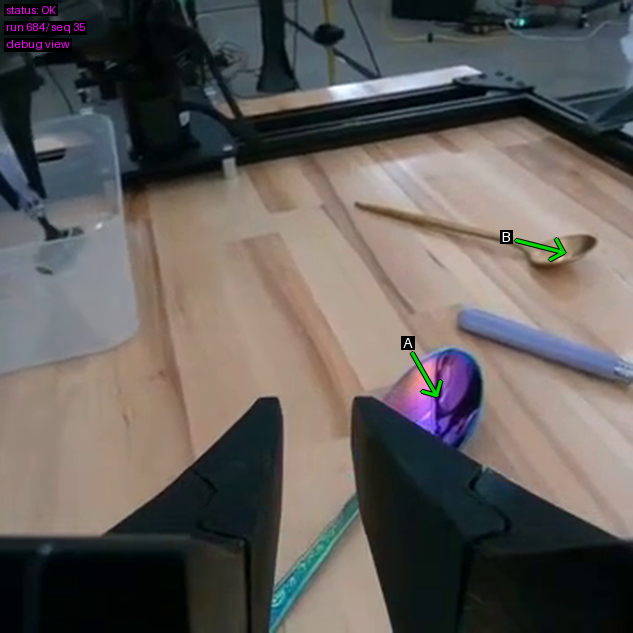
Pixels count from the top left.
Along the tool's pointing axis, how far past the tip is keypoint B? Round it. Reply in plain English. 28 cm more.
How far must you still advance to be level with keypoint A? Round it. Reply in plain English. 13 cm.
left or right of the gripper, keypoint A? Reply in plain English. Right, no doubt.
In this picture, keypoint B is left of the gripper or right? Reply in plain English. Hmm, right.
